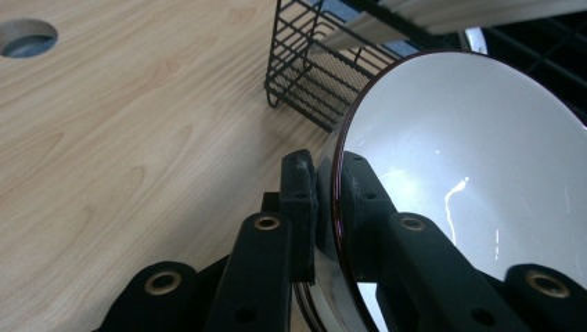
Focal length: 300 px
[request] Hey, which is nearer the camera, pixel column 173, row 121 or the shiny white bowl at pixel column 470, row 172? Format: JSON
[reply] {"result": "shiny white bowl at pixel column 470, row 172"}
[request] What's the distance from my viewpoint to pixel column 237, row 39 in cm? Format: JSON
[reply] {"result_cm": 30.5}
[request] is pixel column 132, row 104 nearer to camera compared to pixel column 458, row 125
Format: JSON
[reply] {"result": false}
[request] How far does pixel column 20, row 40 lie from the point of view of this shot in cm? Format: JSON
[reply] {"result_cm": 26.2}
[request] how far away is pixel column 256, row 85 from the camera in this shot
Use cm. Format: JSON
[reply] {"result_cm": 28.1}
